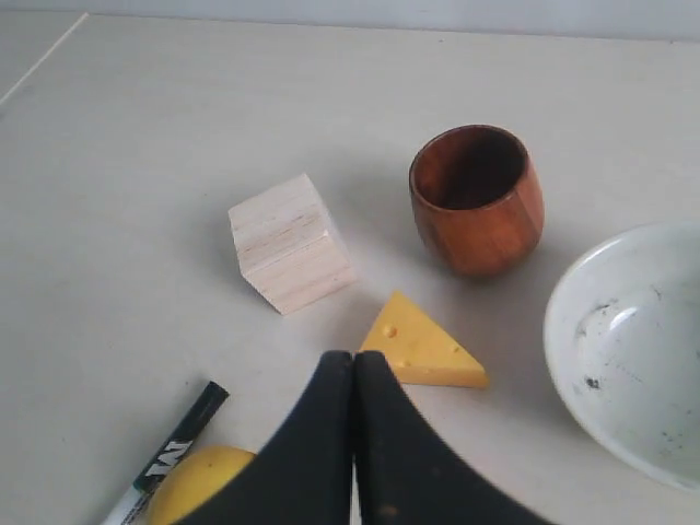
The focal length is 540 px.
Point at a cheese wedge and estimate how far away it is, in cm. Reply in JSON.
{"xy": [421, 352], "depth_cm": 30.5}
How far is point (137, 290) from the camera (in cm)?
45.4
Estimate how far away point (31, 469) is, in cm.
38.9
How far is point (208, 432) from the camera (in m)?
0.358
